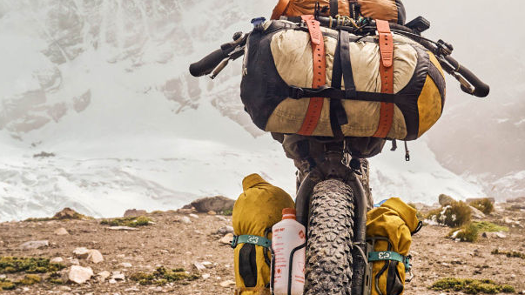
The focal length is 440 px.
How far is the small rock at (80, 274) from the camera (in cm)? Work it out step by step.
Opposite edges: (65, 271), (93, 276)
Physical span ~ 31.9 cm
Apparent span = sqrt((93 - 65)**2 + (276 - 271)**2) = 28 px
Depth = focal length * physical span / apparent span = 440 * 31.9 / 28 = 501.3 cm
